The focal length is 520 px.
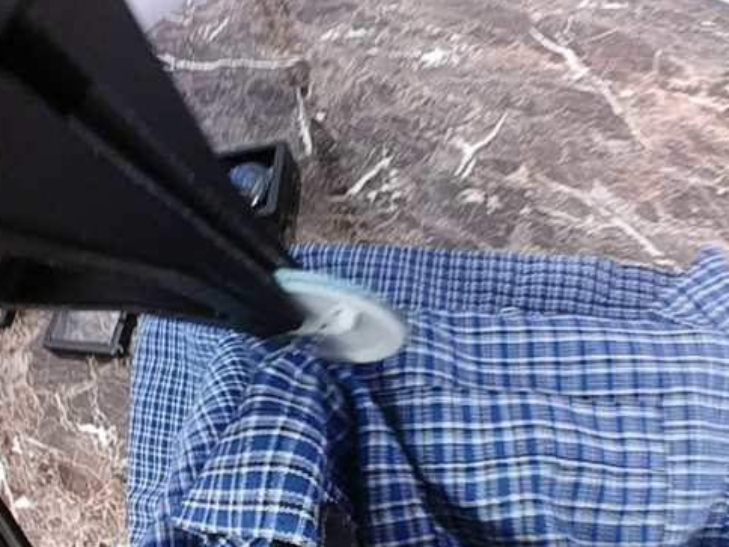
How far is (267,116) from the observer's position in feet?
1.31

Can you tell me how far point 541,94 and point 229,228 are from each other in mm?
333

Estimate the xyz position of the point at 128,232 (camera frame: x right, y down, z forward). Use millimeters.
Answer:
(-34, -6, 68)

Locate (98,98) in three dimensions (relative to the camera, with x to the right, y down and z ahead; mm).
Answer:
(-38, -25, 64)

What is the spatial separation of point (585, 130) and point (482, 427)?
277 millimetres

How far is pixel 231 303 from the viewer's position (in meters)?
0.09

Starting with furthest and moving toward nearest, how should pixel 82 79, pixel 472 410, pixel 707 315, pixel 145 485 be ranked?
pixel 145 485
pixel 707 315
pixel 472 410
pixel 82 79

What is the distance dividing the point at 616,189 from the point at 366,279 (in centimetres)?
16.7

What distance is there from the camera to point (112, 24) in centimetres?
6.6

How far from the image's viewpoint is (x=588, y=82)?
1.161 feet

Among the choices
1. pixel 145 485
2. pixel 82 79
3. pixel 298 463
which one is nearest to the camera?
pixel 82 79

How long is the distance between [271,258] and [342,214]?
228 mm

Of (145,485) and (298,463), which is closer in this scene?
(298,463)

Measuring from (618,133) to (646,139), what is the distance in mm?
21

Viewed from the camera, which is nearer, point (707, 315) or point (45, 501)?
point (707, 315)

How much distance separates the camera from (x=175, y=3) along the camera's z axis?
0.62 m

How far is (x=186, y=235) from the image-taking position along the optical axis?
78 millimetres

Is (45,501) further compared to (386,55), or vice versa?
(386,55)

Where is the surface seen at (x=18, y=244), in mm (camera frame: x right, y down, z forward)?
(-45, -4, 56)

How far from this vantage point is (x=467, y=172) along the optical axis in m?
0.32

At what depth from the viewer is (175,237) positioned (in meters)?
0.08

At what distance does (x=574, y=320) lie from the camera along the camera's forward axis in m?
0.14

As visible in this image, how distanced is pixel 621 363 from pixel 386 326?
0.239ft
